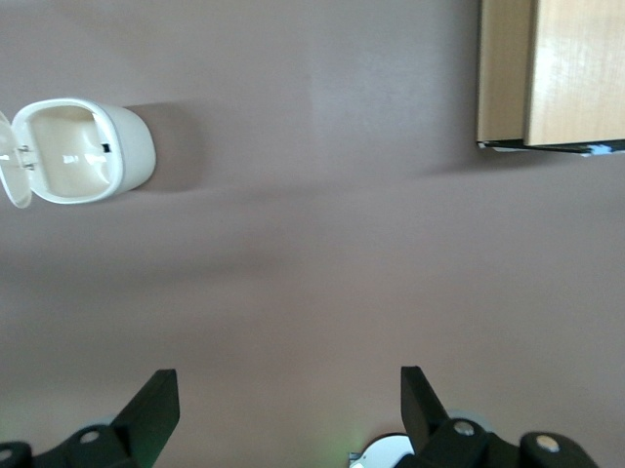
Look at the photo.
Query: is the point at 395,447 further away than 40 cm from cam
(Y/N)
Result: Y.
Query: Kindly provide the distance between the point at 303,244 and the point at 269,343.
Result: 20.0 cm.
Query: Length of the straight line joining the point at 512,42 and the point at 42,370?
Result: 97.4 cm.
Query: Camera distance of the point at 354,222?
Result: 62.8 cm.
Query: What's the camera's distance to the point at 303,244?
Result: 63.8 cm.
